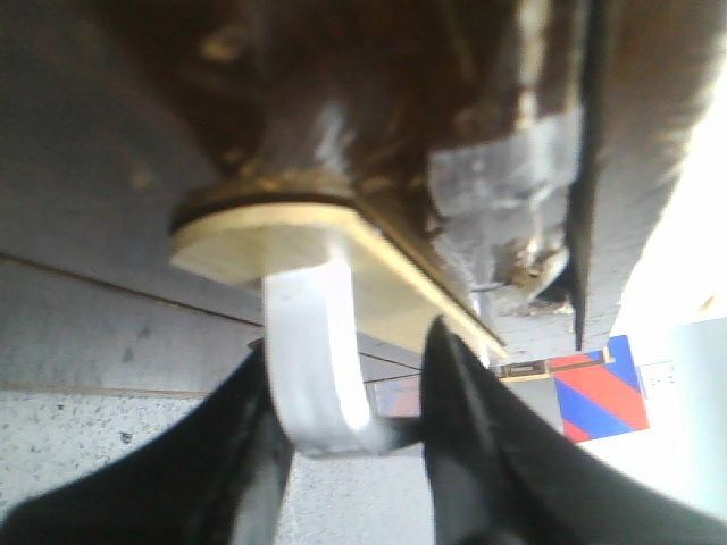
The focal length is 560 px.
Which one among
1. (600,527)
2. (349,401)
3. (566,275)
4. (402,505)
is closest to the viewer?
(600,527)

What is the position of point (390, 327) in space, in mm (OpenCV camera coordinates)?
(6, 20, 140)

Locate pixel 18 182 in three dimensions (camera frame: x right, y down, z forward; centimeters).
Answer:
(-4.0, -0.8, 6.5)

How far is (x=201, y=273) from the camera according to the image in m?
0.087

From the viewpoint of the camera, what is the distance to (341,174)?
0.228 ft

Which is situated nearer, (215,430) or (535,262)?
(215,430)

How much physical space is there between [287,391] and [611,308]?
0.126m

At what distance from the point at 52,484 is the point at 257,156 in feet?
0.676

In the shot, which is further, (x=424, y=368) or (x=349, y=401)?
(x=424, y=368)

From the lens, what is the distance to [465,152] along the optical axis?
0.068 metres

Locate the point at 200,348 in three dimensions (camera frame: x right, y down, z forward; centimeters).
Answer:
(-4.7, 2.9, 16.1)

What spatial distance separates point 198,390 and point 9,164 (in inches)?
7.71

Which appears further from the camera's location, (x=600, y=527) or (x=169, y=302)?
(x=169, y=302)

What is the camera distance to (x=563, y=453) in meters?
0.077

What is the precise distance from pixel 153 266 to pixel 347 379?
0.123 feet

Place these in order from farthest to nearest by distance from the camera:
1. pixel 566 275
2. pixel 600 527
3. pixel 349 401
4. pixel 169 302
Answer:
1. pixel 566 275
2. pixel 169 302
3. pixel 349 401
4. pixel 600 527

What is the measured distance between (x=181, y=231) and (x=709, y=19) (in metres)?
0.066

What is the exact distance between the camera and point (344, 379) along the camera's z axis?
0.285 ft

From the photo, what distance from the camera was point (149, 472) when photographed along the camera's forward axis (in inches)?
2.74

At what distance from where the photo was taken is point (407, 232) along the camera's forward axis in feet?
0.297

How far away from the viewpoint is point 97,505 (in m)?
0.062

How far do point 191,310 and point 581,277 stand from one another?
0.093m

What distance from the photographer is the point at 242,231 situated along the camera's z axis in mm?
75
